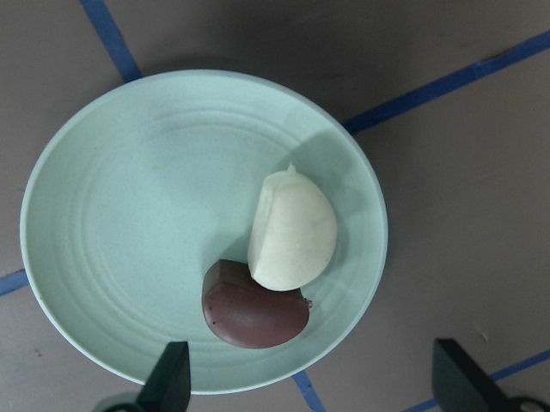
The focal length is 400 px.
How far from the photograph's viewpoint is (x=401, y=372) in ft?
0.998

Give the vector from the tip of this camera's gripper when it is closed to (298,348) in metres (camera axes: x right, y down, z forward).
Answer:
(0.001, 0.036, 0.103)

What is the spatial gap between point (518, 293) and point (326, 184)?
0.567 feet

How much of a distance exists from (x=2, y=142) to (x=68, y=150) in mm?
45

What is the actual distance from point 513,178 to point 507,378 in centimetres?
17.5

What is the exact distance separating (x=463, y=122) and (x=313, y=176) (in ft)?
0.312

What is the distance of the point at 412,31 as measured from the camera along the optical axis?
0.214 m

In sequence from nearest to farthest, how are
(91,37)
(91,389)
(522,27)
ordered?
1. (91,37)
2. (522,27)
3. (91,389)

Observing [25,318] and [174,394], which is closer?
[174,394]

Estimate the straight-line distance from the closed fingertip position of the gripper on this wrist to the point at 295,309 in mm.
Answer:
66

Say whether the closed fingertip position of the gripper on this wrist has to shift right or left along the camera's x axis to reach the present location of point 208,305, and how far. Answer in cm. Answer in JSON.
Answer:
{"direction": "left", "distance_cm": 5.1}

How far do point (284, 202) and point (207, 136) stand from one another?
58mm

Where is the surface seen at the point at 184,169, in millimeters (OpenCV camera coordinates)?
(-54, -20, 225)

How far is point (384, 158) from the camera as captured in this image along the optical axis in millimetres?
239

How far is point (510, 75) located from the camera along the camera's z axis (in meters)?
0.229

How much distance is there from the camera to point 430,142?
0.239 meters

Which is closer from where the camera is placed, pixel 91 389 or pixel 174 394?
pixel 174 394

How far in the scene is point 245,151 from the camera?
0.226 meters

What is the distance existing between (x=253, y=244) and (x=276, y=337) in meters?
0.056

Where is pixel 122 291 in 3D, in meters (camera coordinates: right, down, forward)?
(-0.097, 0.053, 0.246)

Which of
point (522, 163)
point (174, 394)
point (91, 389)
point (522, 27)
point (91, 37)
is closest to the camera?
point (174, 394)

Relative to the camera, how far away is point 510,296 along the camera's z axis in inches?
11.37

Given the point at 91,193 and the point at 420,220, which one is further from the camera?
the point at 420,220

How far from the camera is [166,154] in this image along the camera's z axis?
0.725ft

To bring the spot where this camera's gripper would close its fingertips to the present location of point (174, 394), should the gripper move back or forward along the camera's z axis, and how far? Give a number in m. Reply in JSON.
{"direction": "back", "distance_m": 0.036}

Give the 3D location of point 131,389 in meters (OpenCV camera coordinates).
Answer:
(-0.105, 0.131, 0.281)

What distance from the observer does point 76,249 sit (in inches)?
9.04
